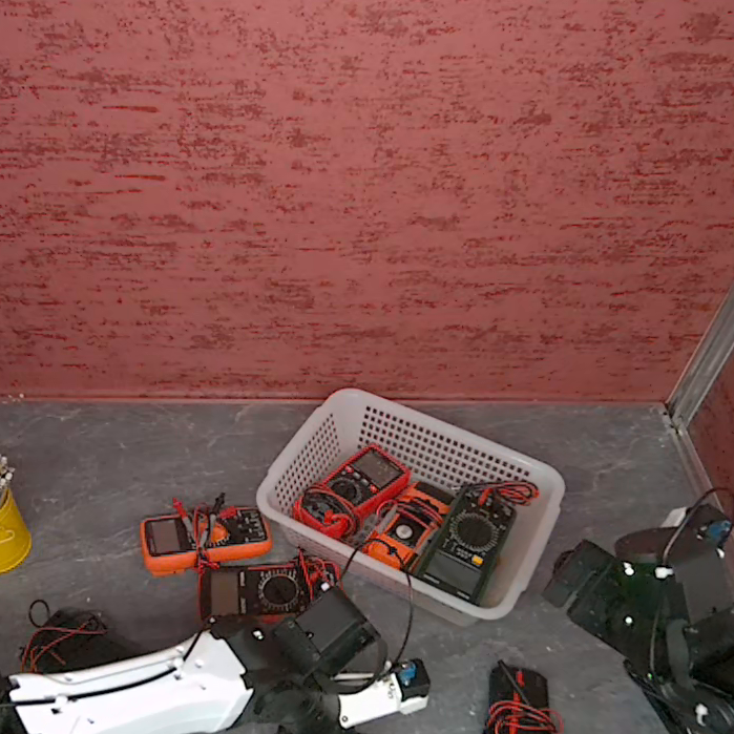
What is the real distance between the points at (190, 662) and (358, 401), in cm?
61.2
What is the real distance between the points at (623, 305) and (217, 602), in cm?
73.2
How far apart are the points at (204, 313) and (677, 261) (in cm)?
67.7
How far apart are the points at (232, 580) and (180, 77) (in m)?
0.606
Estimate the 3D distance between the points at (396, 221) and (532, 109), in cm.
20.7
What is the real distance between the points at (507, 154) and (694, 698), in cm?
69.8
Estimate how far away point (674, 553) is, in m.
0.525
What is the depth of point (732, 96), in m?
0.893
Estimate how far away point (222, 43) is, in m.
0.836
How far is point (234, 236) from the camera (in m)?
1.026
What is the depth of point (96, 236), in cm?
103.2
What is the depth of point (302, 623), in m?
0.667
